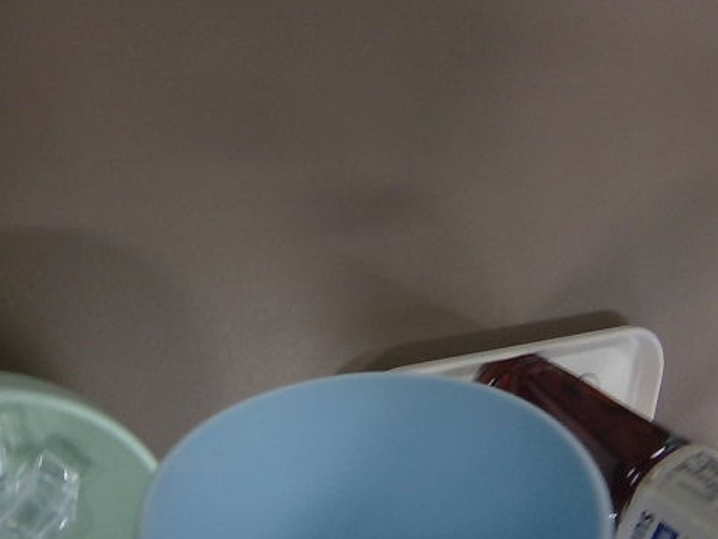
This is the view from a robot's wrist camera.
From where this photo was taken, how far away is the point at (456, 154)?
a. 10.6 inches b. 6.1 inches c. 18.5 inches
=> a.
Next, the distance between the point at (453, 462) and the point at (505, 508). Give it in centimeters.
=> 1.5 centimeters
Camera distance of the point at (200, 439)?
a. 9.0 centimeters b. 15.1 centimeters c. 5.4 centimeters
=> b.
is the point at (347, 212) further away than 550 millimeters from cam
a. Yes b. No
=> b.
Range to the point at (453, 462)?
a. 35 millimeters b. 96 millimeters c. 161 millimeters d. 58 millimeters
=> c.
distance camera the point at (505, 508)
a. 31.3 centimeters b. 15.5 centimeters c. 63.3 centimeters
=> b.
